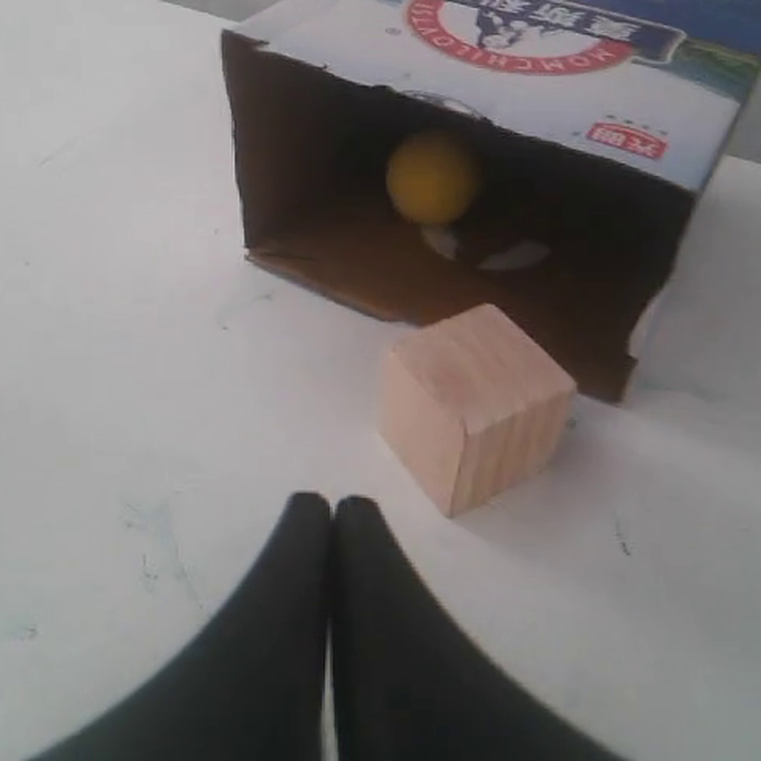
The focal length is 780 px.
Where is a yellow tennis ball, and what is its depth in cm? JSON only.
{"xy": [432, 170], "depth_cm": 45.1}
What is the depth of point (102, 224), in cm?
50.8
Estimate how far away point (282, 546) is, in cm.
9.9
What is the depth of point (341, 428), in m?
0.390
